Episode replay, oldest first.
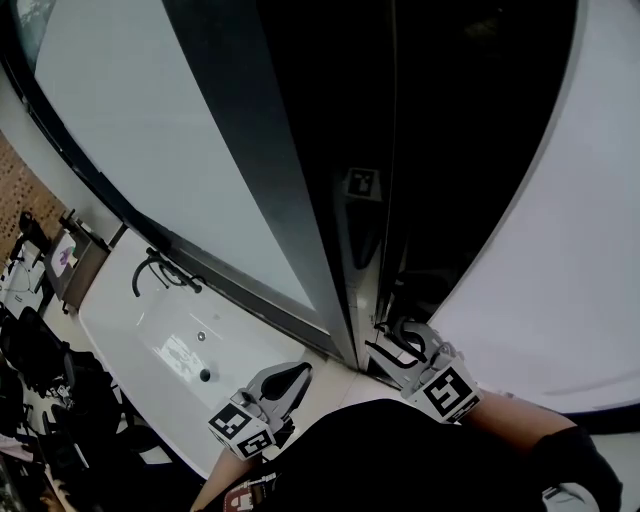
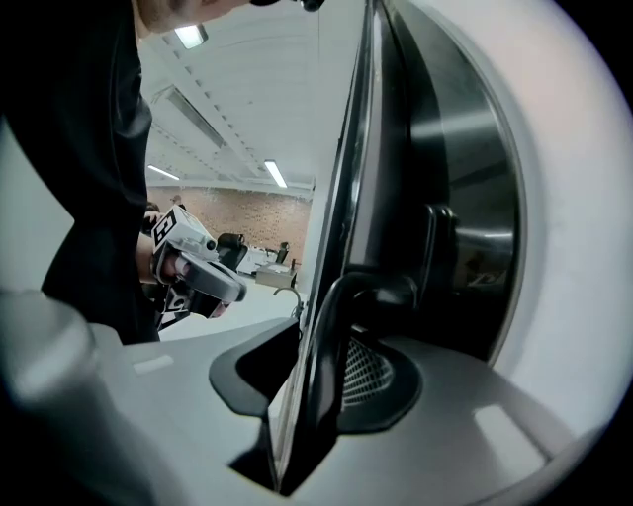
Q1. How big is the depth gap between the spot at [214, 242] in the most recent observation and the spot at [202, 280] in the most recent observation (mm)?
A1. 83

